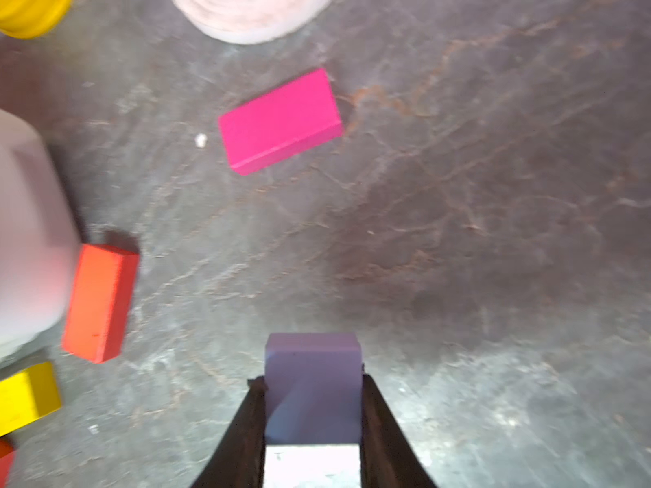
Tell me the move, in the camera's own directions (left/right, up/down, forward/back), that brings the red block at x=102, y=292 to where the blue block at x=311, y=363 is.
Right by 11.9 cm, down by 0.7 cm, back by 7.2 cm
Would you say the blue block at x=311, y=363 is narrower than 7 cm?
Yes
